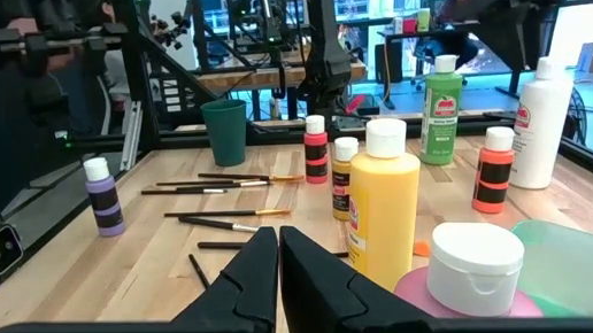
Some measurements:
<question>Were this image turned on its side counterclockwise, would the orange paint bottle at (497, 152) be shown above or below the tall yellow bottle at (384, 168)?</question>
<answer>above</answer>
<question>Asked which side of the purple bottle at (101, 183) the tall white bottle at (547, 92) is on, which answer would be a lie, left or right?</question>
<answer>left</answer>
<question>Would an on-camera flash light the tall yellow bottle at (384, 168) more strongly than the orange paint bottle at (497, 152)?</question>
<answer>yes</answer>
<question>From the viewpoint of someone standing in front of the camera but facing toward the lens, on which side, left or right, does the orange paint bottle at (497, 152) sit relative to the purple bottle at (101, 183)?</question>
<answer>left</answer>
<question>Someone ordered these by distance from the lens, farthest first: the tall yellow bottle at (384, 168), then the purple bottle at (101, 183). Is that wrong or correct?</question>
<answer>wrong</answer>
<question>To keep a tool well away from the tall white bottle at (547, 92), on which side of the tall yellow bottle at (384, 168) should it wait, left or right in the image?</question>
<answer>left</answer>
